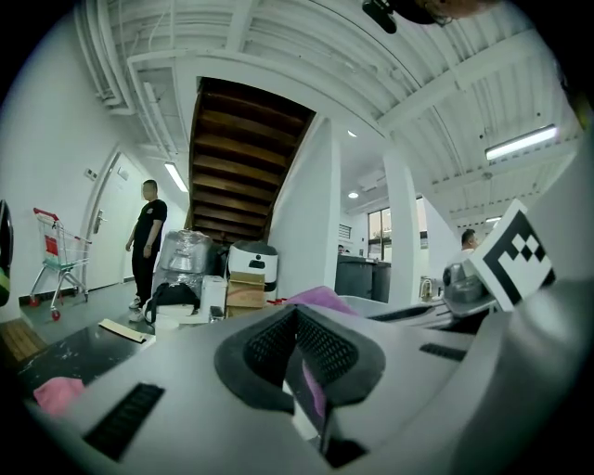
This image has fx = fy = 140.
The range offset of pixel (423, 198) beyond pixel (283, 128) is three hundred fifty centimetres.
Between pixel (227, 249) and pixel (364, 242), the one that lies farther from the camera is pixel (364, 242).
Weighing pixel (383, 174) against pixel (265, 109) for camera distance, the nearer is pixel (265, 109).
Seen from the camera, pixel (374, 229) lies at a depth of seven hundred one centimetres.
